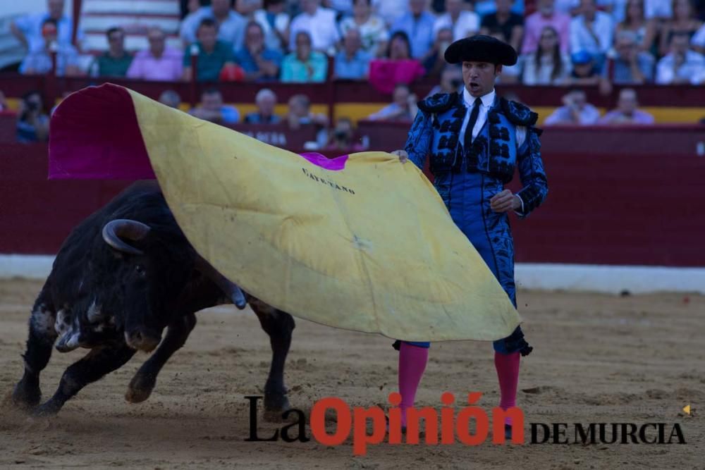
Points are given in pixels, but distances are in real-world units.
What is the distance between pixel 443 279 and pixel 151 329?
974 millimetres

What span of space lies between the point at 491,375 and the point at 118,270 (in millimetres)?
3662

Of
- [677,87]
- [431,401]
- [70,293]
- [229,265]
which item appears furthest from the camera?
[677,87]

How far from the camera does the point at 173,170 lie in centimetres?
693

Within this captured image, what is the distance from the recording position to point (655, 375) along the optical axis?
36.9 ft

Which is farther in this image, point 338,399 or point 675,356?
point 675,356

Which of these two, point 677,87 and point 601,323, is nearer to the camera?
point 601,323

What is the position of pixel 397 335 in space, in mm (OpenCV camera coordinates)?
(136, 303, 6949)

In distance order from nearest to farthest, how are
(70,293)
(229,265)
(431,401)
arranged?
(229,265)
(70,293)
(431,401)

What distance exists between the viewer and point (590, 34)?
1898cm

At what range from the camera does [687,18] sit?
19.0 metres

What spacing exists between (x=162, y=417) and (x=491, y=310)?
1853 mm

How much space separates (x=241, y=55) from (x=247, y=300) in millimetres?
11649

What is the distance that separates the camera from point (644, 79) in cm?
1902

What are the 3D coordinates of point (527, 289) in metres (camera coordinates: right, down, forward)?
(1.40, 0.44, 18.33)

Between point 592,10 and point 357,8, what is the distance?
6.86 feet

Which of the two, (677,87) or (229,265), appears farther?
(677,87)

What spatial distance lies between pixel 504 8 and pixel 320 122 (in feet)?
6.44

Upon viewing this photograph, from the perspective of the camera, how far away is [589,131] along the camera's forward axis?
18.4 m

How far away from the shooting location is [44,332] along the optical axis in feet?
27.7

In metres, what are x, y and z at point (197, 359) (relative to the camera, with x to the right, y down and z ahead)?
(-0.79, 0.63, 11.66)

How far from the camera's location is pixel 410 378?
26.3ft

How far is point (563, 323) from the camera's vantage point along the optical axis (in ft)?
48.7
